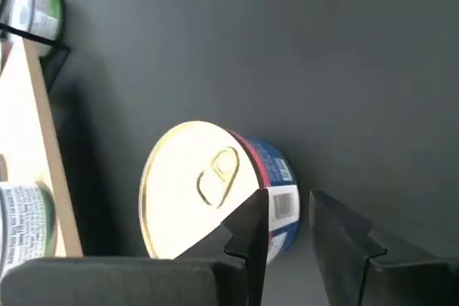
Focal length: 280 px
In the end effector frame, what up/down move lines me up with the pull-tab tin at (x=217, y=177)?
Up by 1 mm
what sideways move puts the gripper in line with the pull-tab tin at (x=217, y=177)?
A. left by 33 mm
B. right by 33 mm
A
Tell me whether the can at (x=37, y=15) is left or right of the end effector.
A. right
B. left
B
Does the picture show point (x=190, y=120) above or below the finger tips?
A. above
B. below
A
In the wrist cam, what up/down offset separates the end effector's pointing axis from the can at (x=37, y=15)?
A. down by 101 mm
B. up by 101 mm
B
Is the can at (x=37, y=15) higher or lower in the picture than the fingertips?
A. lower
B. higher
B
